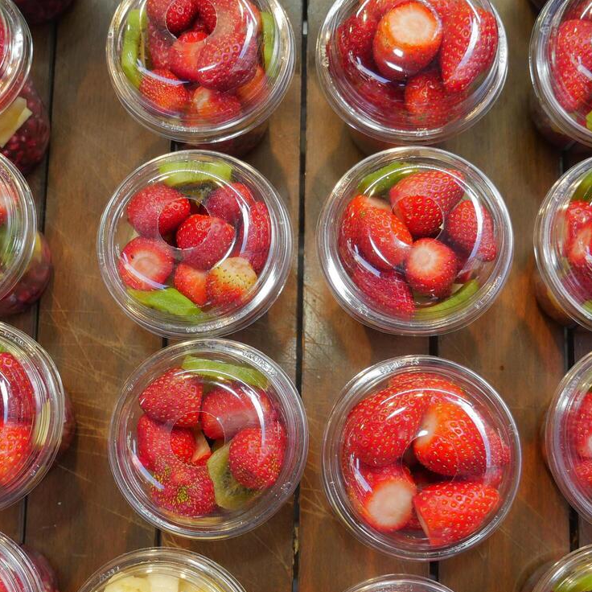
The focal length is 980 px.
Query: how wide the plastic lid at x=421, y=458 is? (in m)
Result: 0.096 m.
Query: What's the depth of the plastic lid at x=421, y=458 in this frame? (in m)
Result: 0.455 m.
